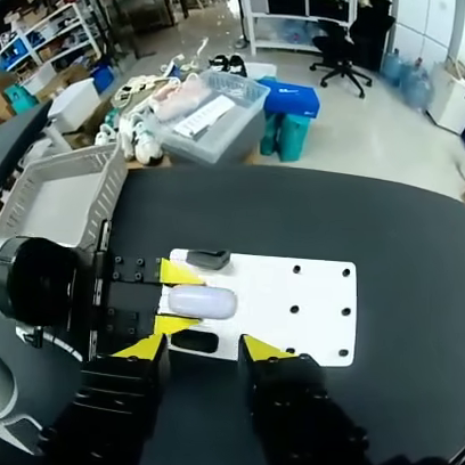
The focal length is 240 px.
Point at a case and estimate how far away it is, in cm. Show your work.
Pixel: (201, 303)
Opposite edges: (167, 299), (236, 305)
Size in pixels = √((236 - 167)² + (305 - 299)²) = 69 px
True size ≈ 4.8 cm
Distance = focal length × true size / size in pixels = 240 × 4.8 / 69 = 16.7 cm
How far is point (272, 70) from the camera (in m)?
1.220
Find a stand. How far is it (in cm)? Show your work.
Pixel: (209, 259)
Opposite edges: (186, 259), (229, 259)
Size in pixels = 229 - 186 = 43 px
True size ≈ 6.4 cm
Distance = focal length × true size / size in pixels = 240 × 6.4 / 43 = 35.7 cm
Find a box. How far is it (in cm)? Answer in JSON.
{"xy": [67, 194], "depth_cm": 53.1}
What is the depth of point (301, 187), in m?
0.406
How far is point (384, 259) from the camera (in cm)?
32.0
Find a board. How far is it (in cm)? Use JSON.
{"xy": [312, 303], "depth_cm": 31.5}
